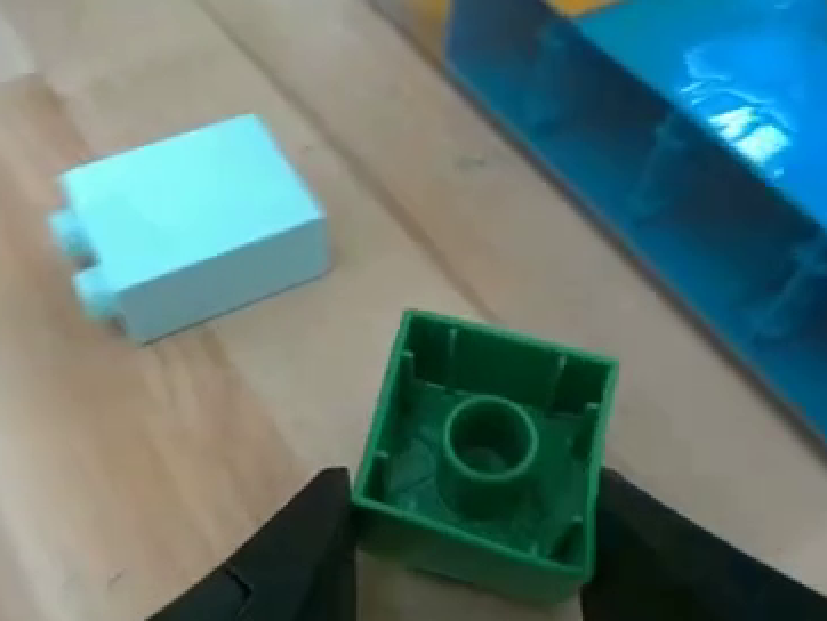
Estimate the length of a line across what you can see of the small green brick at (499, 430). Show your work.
Actual size ≈ 3.6 cm
Edges: (460, 578), (525, 336)
Size in the image = √((525 - 460)² + (578 - 336)²) = 251 px
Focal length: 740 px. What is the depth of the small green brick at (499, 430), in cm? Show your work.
Distance = focal length × actual size / size in the image = 740 × 3.6 / 251 = 10.6 cm
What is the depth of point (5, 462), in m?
0.120
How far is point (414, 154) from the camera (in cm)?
16.5
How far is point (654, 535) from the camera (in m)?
0.082
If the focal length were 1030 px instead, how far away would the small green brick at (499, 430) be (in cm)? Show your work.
Distance = focal length × actual size / size in the image = 1030 × 3.6 / 251 = 14.8 cm
